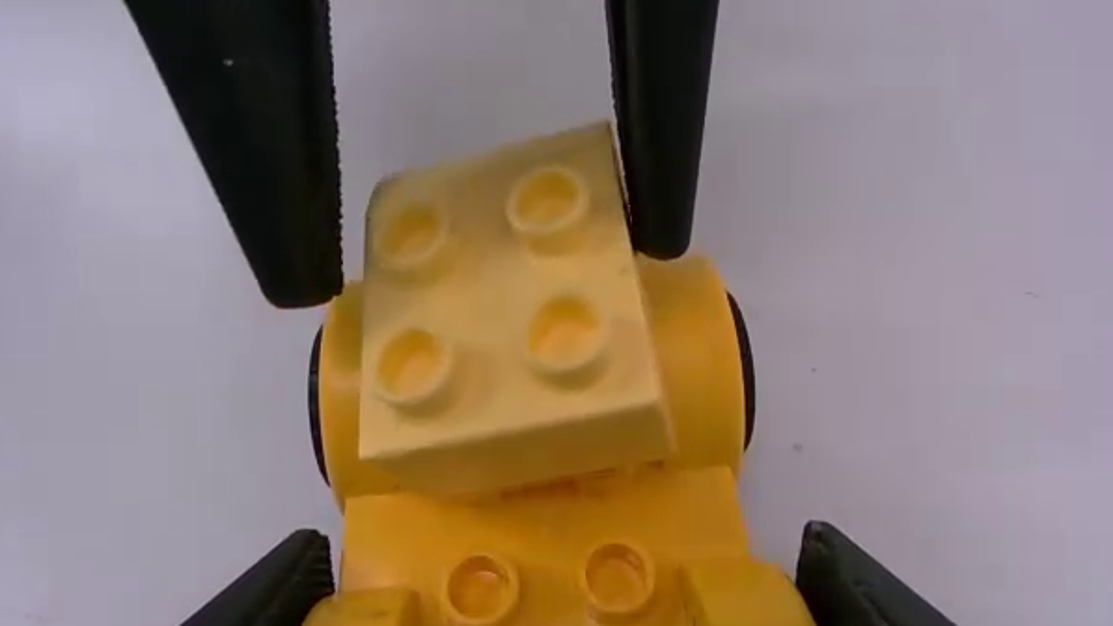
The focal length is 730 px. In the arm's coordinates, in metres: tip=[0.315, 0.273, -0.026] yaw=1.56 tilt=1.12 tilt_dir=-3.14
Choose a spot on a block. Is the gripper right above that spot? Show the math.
Block: at (511, 373)
Going straight down, the gripper lands at: (563, 570)
Gap right in the image: about -0.004 m
Gap up in the image: about 0.012 m
Image right, in the arm's axes = (cos(yaw), sin(yaw)) = (cos(1.56), sin(1.56)) = (0.011, 1.000)
Image up, in the arm's axes = (-sin(yaw), cos(yaw)) = (-1.000, 0.011)
Move = gap right * image right + gap up * image up = -0.004 * (0.011, 1.000) + 0.012 * (-1.000, 0.011) = (-0.012, -0.004) m
Target = tip + move = (0.315, 0.273) + (-0.012, -0.004) = (0.303, 0.269) m
Distance to move = sqrt((-0.012)^2 + (-0.004)^2) = 0.013 m
Lined up (within 0.02 m)? 0.013 < 0.02, so yes
